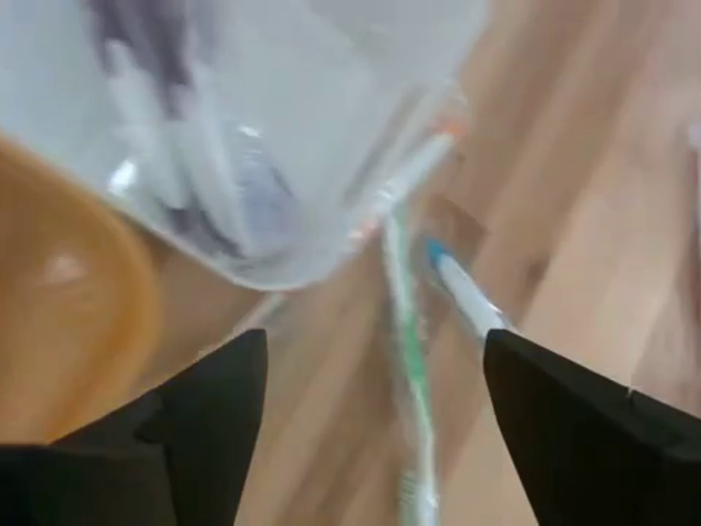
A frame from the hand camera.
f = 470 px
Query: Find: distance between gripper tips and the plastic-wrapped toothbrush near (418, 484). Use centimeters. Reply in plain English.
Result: 15cm from the fingertips.
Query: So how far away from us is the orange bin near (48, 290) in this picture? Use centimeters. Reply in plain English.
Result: 18cm.
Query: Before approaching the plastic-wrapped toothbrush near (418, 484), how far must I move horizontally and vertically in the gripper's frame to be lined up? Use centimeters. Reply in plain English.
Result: Go 3cm to the right and 12cm down.
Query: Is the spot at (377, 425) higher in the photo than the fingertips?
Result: No.
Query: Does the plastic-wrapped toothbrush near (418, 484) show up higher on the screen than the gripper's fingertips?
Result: No.
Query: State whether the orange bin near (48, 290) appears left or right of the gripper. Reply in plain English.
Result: The answer is left.
